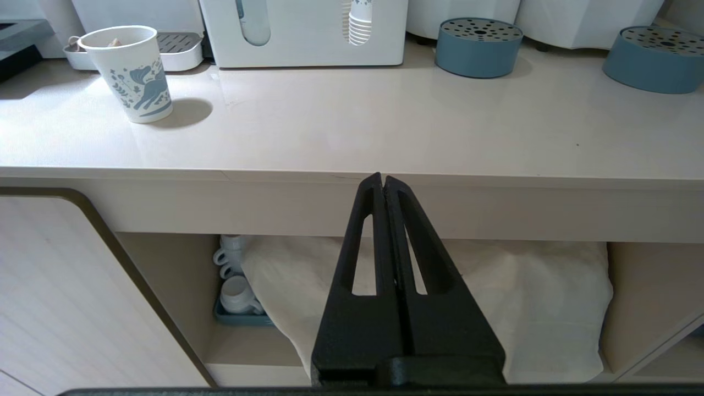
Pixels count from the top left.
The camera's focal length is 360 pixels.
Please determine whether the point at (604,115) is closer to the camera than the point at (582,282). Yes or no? yes
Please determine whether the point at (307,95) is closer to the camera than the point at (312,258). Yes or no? yes
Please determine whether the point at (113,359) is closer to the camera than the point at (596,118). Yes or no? no
